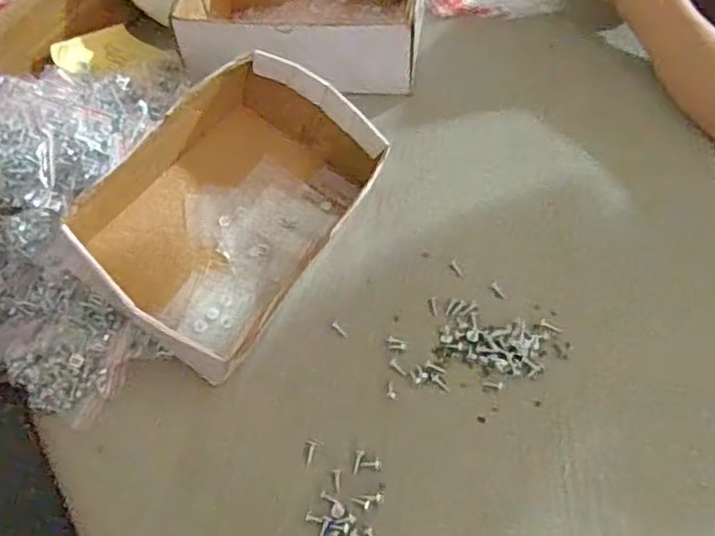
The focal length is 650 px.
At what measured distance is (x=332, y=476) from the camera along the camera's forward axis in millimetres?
444

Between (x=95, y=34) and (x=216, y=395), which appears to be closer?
(x=216, y=395)

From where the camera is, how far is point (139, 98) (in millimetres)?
642

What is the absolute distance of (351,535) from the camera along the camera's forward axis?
421mm

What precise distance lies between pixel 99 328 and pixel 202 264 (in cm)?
9.6

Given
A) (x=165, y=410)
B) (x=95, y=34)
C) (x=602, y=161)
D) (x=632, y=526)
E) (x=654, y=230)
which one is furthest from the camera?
(x=95, y=34)

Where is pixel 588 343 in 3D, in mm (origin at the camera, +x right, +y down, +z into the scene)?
(169, 55, 501)

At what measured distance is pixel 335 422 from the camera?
1.541ft

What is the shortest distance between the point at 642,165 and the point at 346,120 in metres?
0.276

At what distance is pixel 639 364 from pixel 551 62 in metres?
0.376

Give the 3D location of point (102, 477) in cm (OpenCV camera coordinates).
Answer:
(-18.2, 14.8, 45.9)

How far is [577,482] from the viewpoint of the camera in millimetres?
439

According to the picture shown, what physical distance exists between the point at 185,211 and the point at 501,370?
0.939 ft

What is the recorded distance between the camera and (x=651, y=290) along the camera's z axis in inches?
20.78

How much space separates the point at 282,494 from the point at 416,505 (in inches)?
3.47

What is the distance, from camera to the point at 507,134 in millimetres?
647

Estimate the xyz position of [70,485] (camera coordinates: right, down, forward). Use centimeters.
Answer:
(-20.4, 15.3, 45.4)

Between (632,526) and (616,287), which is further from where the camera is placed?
(616,287)

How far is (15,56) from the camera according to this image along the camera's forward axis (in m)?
0.666

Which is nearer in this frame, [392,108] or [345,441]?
[345,441]

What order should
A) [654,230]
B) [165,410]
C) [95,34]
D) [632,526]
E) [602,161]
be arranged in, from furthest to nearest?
[95,34]
[602,161]
[654,230]
[165,410]
[632,526]

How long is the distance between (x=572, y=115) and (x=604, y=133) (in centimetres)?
4.0

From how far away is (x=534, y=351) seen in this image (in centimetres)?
48.8
